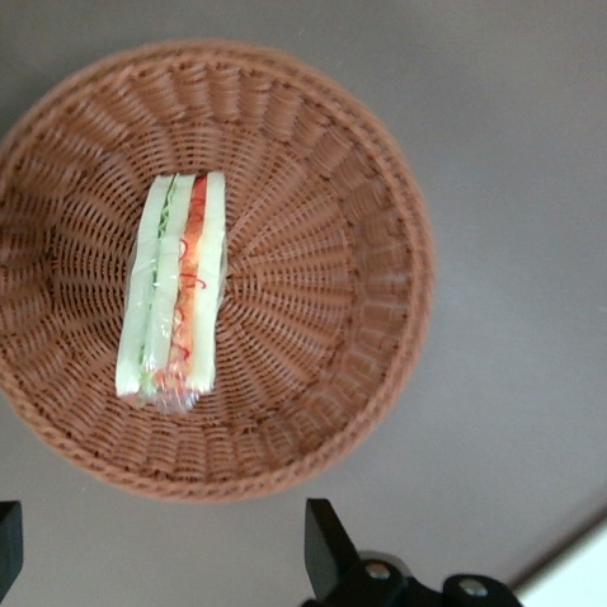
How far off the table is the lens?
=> 36.2 cm
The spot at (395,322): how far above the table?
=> 4.7 cm
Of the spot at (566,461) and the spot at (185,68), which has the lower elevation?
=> the spot at (566,461)
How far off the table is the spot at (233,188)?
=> 1.7 cm
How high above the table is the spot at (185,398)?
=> 12.8 cm
